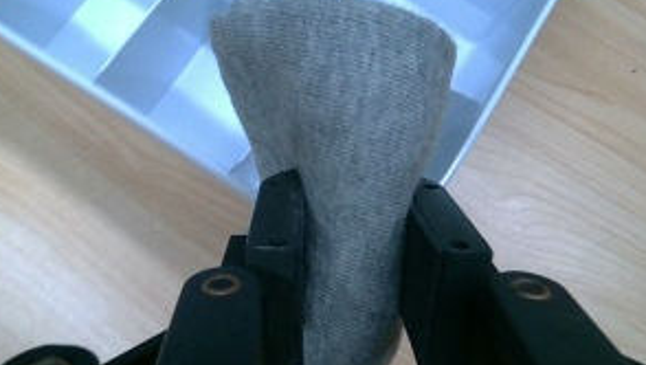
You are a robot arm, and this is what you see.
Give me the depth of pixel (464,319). 3.0 in
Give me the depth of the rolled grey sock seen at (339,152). 3.3 in
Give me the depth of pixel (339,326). 3.5 in
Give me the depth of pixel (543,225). 9.3 in
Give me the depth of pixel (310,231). 3.5 in
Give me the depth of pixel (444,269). 2.9 in
